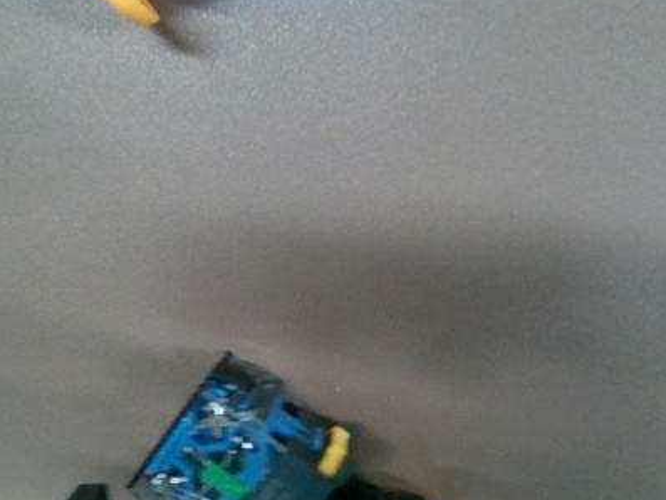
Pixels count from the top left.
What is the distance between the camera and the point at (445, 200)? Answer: 16.1 centimeters
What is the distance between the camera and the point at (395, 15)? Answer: 15.4 centimeters
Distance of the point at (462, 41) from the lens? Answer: 15.4 centimeters
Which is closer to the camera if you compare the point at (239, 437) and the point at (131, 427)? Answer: the point at (239, 437)
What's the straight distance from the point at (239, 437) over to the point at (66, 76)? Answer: 9.8 centimeters
